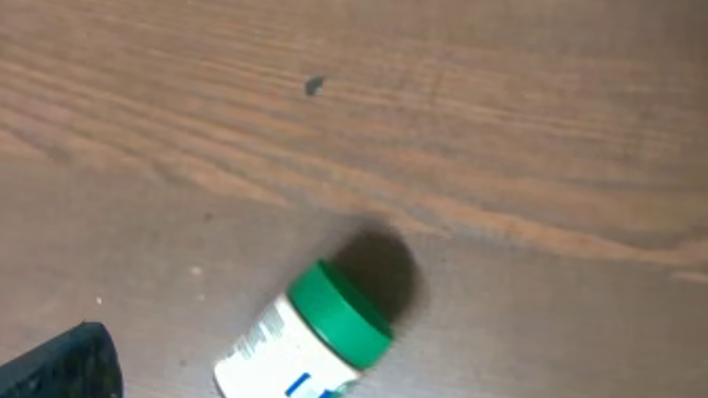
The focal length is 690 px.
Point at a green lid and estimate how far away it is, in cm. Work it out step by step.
Pixel: (346, 323)
Opposite edges: (301, 275), (380, 354)
Size in pixels = sqrt((380 - 301)^2 + (354 - 275)^2) = 112 px
Physical size: about 6.2 cm
Depth = focal length * physical size / size in pixels = 690 * 6.2 / 112 = 38.2 cm
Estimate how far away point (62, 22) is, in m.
0.502
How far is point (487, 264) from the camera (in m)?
0.433
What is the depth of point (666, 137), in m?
0.442
